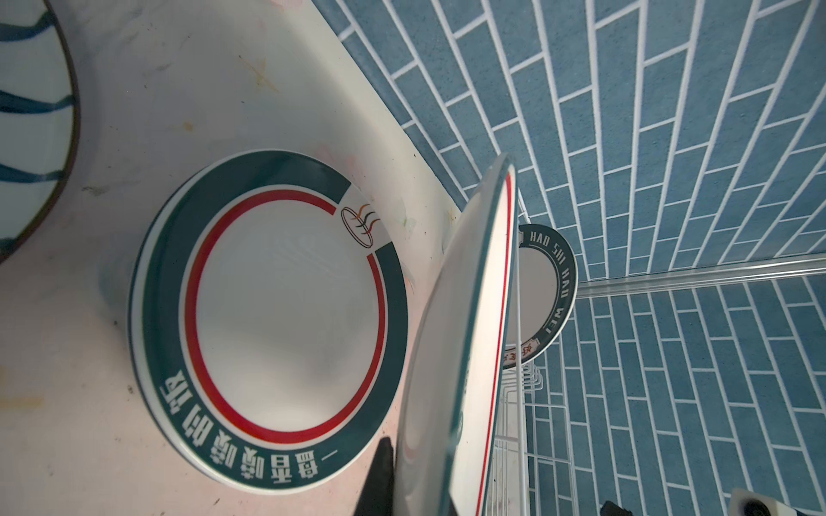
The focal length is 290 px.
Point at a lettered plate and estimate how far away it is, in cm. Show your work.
Pixel: (268, 302)
Edge pixels: (129, 313), (406, 330)
Apparent size = √((406 - 129)² + (330 - 313)²) = 278 px
Real size ≈ 19.5 cm
Distance from the camera = focal length · real size / apparent size = 290 · 19.5 / 278 = 20.3 cm
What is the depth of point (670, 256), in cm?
64.4
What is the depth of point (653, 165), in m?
0.428
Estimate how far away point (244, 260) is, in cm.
18.2
